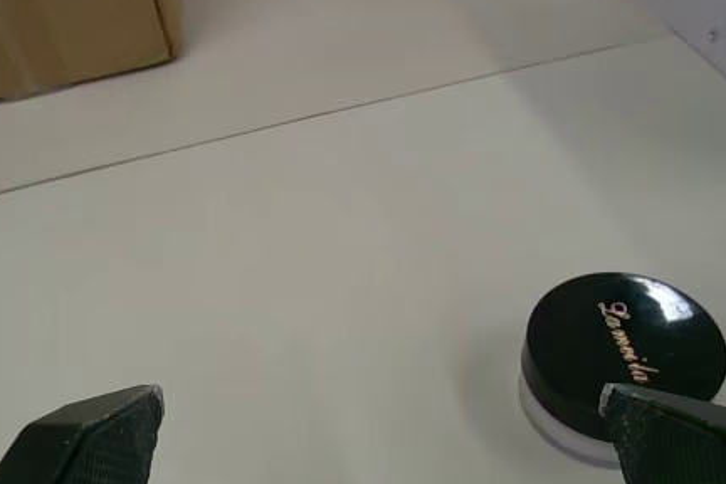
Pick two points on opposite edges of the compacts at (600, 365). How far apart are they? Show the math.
Physical size ≈ 5.6 cm
Edge pixels: (528, 416), (693, 300)
Size in the image = sqrt((693 - 528)^2 + (416 - 300)^2) = 202 px
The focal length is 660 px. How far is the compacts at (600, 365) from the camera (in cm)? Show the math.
Depth = focal length * physical size / size in the image = 660 * 5.6 / 202 = 18.3 cm
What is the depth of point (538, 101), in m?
0.299
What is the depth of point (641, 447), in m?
0.091
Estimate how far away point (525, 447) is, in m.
0.195
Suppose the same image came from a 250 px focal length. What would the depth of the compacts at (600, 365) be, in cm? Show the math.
Depth = focal length * physical size / size in the image = 250 * 5.6 / 202 = 6.9 cm
